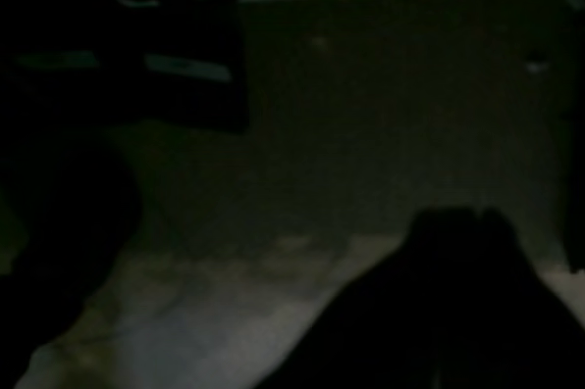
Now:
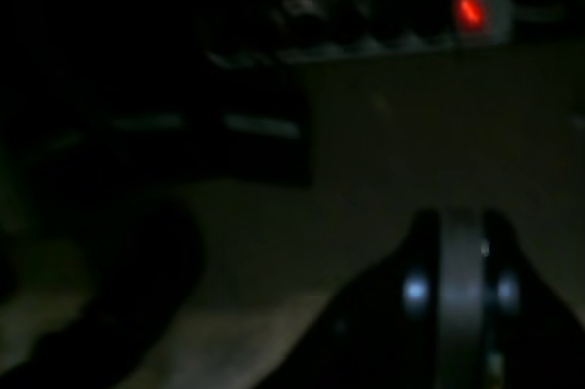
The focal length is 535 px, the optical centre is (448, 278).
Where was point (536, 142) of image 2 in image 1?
[487, 89]
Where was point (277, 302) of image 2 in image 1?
[223, 245]
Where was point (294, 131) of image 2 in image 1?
[227, 75]
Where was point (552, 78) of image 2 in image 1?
[504, 20]
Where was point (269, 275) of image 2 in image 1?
[213, 219]
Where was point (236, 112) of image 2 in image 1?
[157, 52]
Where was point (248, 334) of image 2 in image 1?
[197, 276]
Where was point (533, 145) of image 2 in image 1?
[484, 92]
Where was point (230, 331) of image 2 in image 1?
[177, 273]
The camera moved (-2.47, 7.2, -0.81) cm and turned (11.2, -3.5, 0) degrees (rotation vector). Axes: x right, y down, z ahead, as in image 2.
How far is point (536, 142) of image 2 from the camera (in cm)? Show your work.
Match in image 1: (487, 89)
Lens distortion: small
With the camera's turn undone = (487, 89) rotated by (-11.2, 3.5, 0) degrees = (517, 200)
Parallax in y = 200 - 142 = 58 px
Pixels from centre = 200 - 278 = -78 px
Depth = (focal length * move down - pixels from centre * move ahead) / parallax = (535 * 7.2 - (-78) * (-0.81)) / 58 = (3852 - 63.18) / 58 = 3788.82 / 58 = 65.3 cm
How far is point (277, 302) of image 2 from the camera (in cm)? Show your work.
Match in image 1: (223, 245)
Lens distortion: small
With the camera's turn undone = (223, 245) rotated by (-11.2, 3.5, 0) degrees = (259, 350)
Parallax in y = 350 - 302 = 48 px
Pixels from centre = 350 - 278 = 72 px
Depth = (focal length * move down - pixels from centre * move ahead) / parallax = (535 * 7.2 - 72 * (-0.81)) / 48 = (3852 - (-58.32)) / 48 = 3910.32 / 48 = 81.5 cm
